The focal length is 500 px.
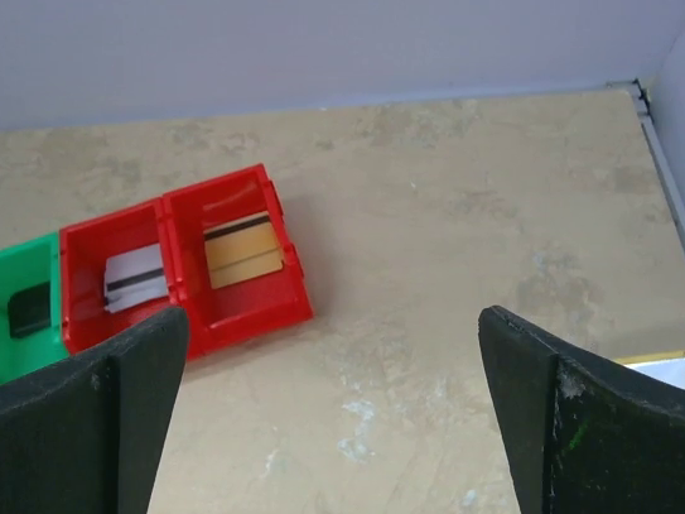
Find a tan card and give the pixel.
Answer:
(242, 249)

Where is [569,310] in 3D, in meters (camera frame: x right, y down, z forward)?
(0.236, 0.055, 0.516)

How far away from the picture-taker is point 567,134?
2.063 feet

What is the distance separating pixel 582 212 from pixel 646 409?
21.80 inches

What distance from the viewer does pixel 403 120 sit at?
672 millimetres

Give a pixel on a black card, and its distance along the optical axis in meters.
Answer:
[30, 311], 0.573 meters

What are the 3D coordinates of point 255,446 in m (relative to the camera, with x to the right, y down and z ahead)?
(-0.086, 0.187, 0.484)

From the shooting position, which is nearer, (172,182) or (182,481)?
(182,481)

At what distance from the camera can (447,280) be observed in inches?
21.58

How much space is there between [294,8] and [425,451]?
0.51 meters

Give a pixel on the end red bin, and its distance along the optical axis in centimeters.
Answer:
[252,321], 50.6 centimeters

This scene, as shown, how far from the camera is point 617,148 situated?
610 mm

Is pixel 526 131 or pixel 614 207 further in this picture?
pixel 526 131

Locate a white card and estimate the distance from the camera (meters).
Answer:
[135, 277], 0.573 meters

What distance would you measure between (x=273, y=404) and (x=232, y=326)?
0.09 m

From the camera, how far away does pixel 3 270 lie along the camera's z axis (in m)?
0.55

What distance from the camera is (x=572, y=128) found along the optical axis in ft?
2.07

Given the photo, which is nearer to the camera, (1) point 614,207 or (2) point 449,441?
(2) point 449,441

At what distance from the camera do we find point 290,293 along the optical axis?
55.3cm

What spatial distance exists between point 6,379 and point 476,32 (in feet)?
2.22

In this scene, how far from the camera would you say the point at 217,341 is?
507 mm
